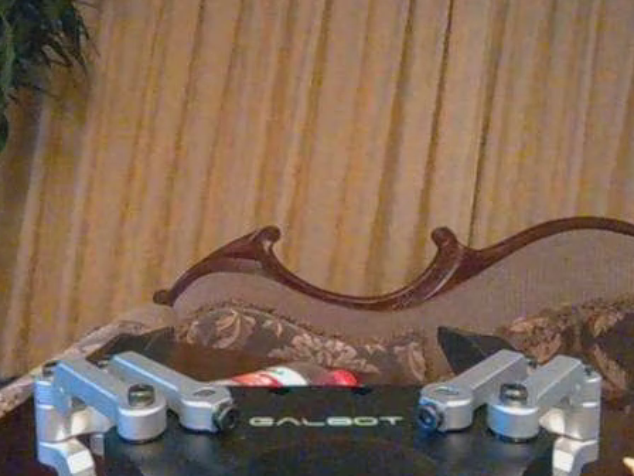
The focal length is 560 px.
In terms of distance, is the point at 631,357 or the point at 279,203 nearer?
the point at 631,357

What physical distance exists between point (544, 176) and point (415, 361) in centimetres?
116.0

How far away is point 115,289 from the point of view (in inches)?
90.66

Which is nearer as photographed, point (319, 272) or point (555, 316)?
point (555, 316)

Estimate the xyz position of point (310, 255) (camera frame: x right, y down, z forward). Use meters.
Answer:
(-0.029, 0.070, 2.306)

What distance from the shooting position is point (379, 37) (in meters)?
2.26

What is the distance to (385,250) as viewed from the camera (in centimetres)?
230.3

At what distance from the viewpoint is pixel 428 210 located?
2292 mm

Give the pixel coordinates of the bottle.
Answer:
(295, 378)

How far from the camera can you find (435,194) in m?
2.29

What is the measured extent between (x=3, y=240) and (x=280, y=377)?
2.23 meters

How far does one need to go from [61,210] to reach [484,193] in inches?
69.18

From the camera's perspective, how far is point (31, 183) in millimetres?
2216

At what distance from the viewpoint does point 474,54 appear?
2249 millimetres

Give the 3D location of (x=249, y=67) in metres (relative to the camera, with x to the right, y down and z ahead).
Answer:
(-0.279, -0.707, 2.257)

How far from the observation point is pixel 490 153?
2.33 meters

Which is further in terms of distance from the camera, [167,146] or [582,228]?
[167,146]

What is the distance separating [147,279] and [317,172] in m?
0.84
